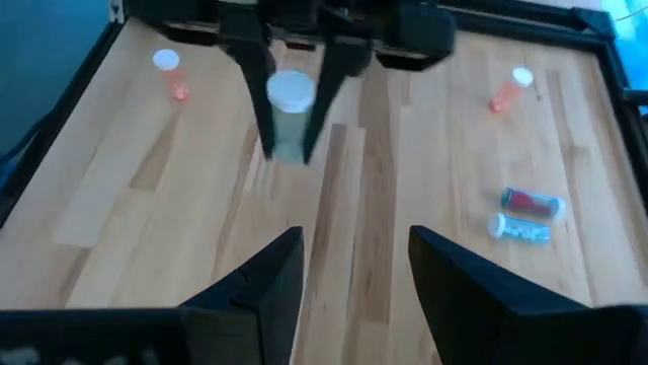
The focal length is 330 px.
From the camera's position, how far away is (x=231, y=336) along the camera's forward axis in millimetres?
47

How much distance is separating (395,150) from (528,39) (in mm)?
325

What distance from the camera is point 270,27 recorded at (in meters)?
0.193

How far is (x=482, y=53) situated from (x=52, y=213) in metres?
0.601

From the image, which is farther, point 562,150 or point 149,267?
point 562,150

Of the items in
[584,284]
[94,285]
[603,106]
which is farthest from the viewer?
[603,106]

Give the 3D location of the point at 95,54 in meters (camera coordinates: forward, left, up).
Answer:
(0.433, 0.314, 0.171)

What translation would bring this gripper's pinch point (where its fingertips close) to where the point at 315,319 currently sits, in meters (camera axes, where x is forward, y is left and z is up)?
(0.213, 0.026, -0.116)

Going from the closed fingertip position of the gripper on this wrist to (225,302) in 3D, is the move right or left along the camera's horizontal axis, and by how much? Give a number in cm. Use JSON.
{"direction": "left", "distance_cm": 3.0}

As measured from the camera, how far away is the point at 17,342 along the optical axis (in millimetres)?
36

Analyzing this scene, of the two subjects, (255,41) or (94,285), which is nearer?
(255,41)

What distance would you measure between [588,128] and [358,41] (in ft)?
1.449

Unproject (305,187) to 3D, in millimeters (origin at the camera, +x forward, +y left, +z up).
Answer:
(382, 30, -5)

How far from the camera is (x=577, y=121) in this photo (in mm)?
467

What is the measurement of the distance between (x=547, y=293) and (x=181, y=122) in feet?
1.373

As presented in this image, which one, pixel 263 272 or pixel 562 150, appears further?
pixel 562 150

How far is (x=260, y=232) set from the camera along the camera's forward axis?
0.353 meters

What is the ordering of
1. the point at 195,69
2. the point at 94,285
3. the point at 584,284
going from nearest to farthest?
the point at 94,285 → the point at 584,284 → the point at 195,69

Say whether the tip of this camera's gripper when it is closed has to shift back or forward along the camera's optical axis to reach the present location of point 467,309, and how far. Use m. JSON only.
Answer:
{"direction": "back", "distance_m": 0.040}

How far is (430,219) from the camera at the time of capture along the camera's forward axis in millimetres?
380

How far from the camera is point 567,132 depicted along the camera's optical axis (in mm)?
457

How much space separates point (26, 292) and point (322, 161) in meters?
0.318

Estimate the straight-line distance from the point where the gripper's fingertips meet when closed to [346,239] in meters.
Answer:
0.255

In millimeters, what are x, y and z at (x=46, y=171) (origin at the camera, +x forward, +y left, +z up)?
(357, 314, 12)

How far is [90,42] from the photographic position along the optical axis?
441mm

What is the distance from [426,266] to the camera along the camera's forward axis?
0.090 meters

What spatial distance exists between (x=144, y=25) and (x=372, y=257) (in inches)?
17.64
